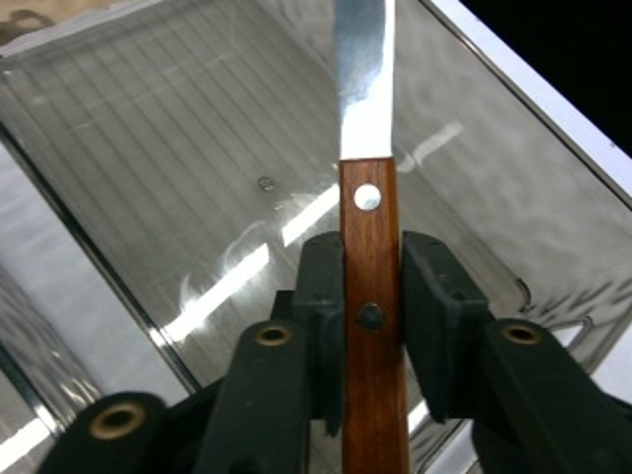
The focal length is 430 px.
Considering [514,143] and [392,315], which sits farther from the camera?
[514,143]

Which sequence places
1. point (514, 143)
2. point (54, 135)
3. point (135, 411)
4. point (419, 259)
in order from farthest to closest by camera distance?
point (54, 135)
point (514, 143)
point (419, 259)
point (135, 411)

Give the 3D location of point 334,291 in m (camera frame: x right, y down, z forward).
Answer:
(0.003, 0.009, 0.075)

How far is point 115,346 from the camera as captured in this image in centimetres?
17.3

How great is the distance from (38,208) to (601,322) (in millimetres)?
224

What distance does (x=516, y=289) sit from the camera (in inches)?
8.39

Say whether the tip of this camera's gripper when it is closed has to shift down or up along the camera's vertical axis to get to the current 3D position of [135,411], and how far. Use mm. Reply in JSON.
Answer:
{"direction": "down", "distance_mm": 16}

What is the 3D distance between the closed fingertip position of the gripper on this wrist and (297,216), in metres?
0.10

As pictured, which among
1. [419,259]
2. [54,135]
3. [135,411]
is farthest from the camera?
[54,135]

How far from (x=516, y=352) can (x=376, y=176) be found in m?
0.04

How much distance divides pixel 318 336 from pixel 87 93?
0.20m

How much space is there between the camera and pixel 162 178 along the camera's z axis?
0.20 meters

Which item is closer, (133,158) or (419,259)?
(419,259)

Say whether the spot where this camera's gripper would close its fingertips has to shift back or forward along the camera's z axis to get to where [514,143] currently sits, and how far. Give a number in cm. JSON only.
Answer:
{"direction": "forward", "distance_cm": 6.3}

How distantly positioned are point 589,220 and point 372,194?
0.413 ft

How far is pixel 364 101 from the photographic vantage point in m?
0.09

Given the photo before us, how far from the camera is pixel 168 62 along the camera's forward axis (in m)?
0.23

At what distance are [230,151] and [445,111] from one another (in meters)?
0.11

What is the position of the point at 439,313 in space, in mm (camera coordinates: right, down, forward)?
(21, 13, 71)

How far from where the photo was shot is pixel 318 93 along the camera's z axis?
238mm

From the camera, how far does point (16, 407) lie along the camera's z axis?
15.9cm

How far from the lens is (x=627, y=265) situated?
0.16m

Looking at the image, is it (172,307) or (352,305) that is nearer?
(352,305)

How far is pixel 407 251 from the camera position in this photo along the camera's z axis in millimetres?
89

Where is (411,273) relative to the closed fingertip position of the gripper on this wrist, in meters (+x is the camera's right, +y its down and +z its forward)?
(0.004, 0.000, -0.027)

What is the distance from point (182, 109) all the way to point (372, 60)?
15.3 centimetres

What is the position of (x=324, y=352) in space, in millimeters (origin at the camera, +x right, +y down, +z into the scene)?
(2, 19, 72)
